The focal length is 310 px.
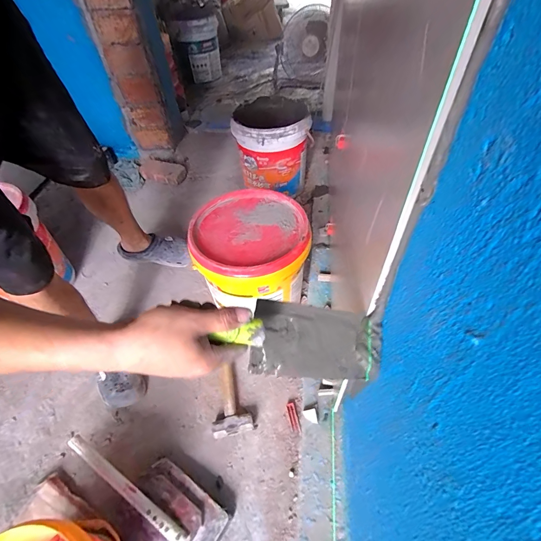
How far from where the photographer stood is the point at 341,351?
41.9 centimetres

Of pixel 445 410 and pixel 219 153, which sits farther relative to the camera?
pixel 219 153

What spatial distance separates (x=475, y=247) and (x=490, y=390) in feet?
0.296

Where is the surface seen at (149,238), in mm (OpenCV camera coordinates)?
(-417, -109, 1076)

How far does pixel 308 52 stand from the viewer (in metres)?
1.732

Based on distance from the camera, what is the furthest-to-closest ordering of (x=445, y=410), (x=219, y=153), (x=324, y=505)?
1. (x=219, y=153)
2. (x=324, y=505)
3. (x=445, y=410)

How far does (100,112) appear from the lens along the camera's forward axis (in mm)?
1493

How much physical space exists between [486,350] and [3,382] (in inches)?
47.73

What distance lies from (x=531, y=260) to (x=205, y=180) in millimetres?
1568

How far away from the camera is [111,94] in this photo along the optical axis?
146.5 centimetres

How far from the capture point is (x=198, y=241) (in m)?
0.797

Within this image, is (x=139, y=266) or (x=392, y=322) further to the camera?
(x=139, y=266)

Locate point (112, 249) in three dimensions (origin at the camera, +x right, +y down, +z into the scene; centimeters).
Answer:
(-63.2, -8.4, 125.2)

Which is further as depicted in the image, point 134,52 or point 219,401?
point 134,52

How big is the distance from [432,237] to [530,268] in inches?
5.25

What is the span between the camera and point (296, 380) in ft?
2.924

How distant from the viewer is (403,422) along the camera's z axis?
328mm

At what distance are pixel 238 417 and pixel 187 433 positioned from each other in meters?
0.145

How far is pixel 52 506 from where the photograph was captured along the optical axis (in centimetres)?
70.3

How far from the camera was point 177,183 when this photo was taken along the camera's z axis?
5.035 feet

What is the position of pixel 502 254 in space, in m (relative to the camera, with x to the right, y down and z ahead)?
(0.135, -0.010, 0.183)

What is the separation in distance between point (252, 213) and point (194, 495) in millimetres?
692

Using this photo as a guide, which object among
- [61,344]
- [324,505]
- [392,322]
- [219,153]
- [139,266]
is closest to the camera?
[61,344]
